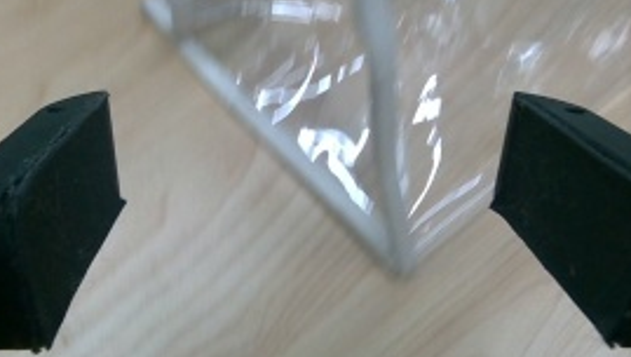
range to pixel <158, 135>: 0.242 m.
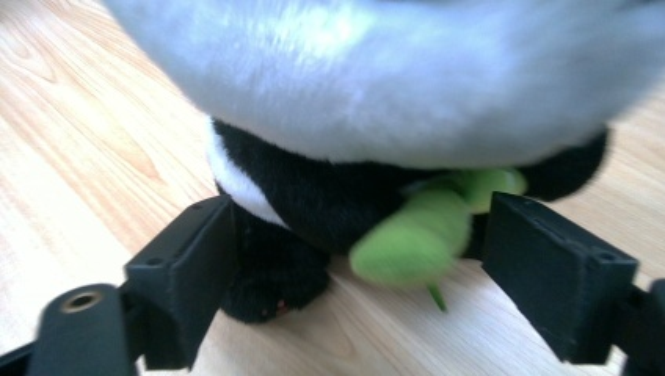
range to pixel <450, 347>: 0.157 m.
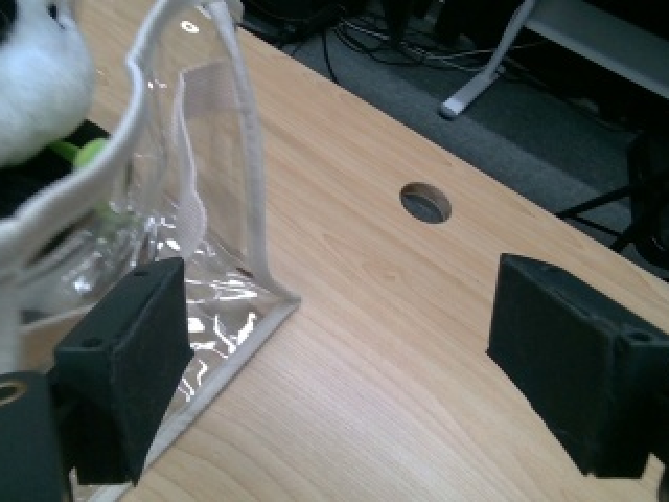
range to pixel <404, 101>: 1.732 m.
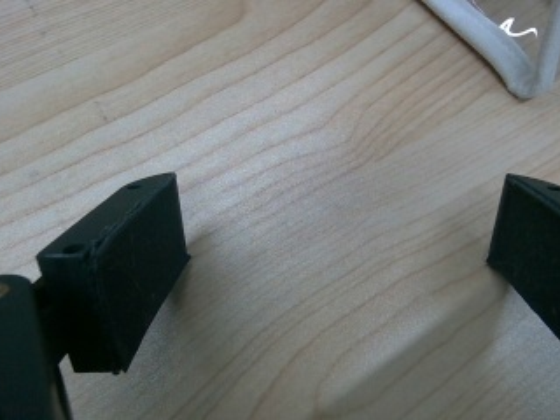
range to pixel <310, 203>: 0.108 m.
